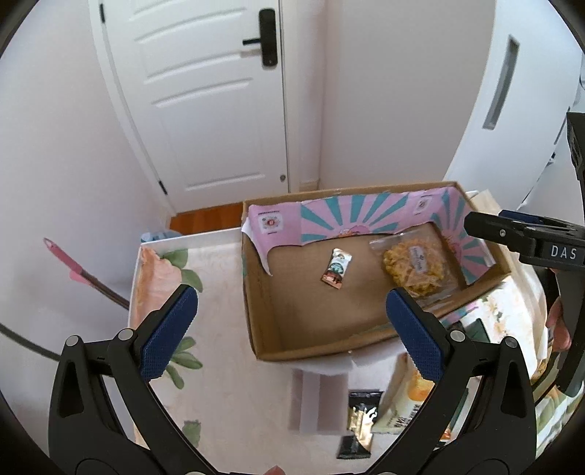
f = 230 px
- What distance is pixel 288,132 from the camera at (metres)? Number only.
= 1.068
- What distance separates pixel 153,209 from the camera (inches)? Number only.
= 44.0
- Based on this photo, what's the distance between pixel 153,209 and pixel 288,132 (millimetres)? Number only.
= 872
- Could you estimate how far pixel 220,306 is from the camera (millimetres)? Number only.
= 278
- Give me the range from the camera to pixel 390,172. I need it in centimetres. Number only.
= 56.0
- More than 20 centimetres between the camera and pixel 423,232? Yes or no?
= yes
